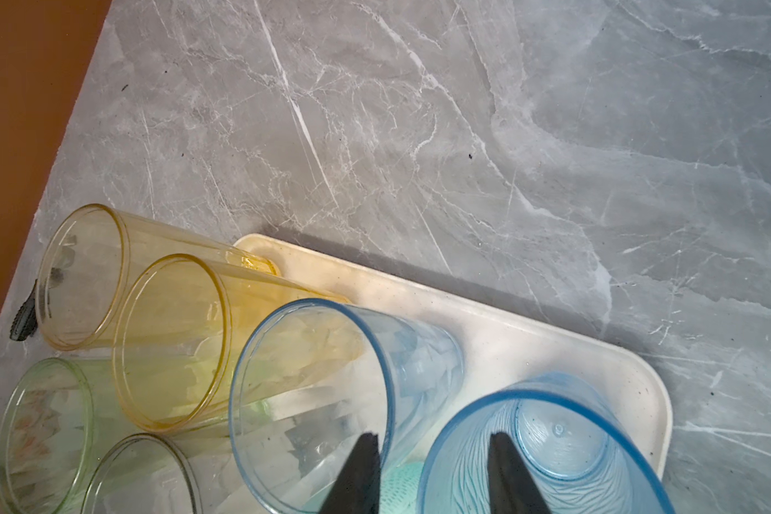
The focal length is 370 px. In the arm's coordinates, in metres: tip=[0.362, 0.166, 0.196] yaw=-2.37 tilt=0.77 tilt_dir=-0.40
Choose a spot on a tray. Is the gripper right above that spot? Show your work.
Tray: pixel (513, 347)
Where the gripper would land: (475, 419)
Gap right in the image ~ -0.009 m (measured in the arm's xy plane; from this camera angle, the point appears right of the landing spot)
Gap up in the image ~ 0.018 m
Image right, in the arm's axes = (cos(yaw), sin(yaw)) = (cos(-2.37), sin(-2.37)) = (-0.717, -0.697)
Image up, in the arm's axes = (-sin(yaw), cos(yaw)) = (0.697, -0.717)
Move = gap right * image right + gap up * image up = -0.009 * (-0.717, -0.697) + 0.018 * (0.697, -0.717) = (0.019, -0.007) m
Target = tip + move = (0.362, 0.166) + (0.019, -0.007) = (0.381, 0.159) m
Length of the move = sqrt(0.019**2 + (-0.007)**2) = 0.02025 m
Lined up (within 0.02 m)? 0.02025 >= 0.02, so no
